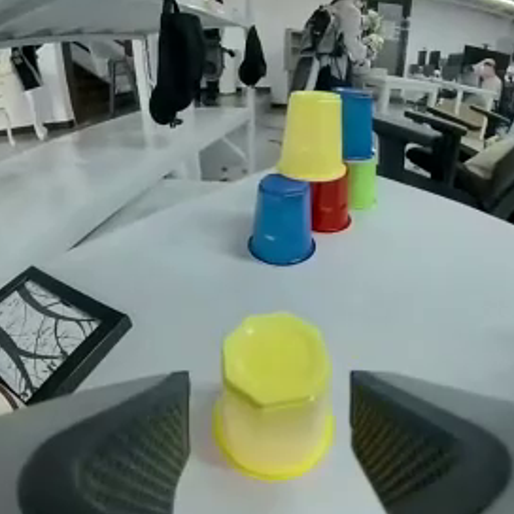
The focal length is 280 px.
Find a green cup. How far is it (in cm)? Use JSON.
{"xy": [363, 186], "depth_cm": 36.9}
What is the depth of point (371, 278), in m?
0.264
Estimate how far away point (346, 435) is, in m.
0.148
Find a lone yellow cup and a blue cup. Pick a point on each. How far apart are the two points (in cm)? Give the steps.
Lone yellow cup: at (278, 397), depth ~ 10.1 cm
Blue cup: at (282, 222), depth ~ 26.7 cm
Difference across the image ~ 7.4 cm
Depth difference = 26.7 - 10.1 = 16.6 cm
Straight-line distance = sqrt(difference across the image**2 + depth difference**2) = sqrt(7.4**2 + 16.6**2) = 18.2 cm
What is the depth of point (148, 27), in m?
1.009
